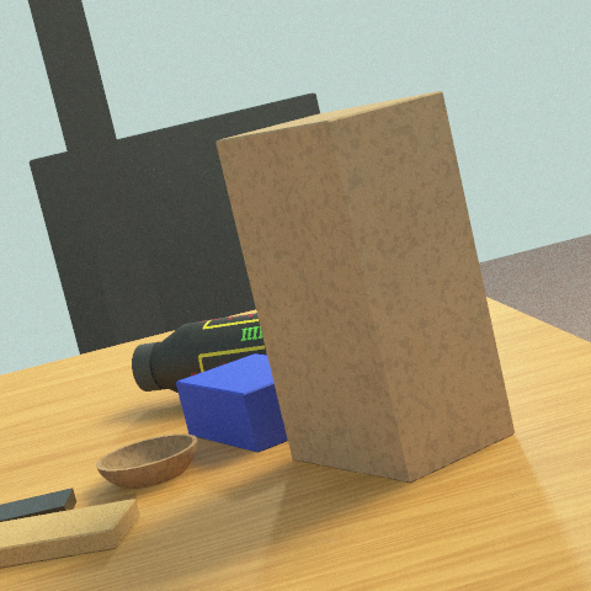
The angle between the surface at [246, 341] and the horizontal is 59 degrees.
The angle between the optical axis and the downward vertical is 81 degrees.
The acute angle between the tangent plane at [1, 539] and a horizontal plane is 0 degrees.
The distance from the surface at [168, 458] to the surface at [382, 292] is 15.5cm.
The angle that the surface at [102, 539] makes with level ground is 89 degrees.
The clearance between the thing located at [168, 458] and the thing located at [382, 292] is 5.1cm.
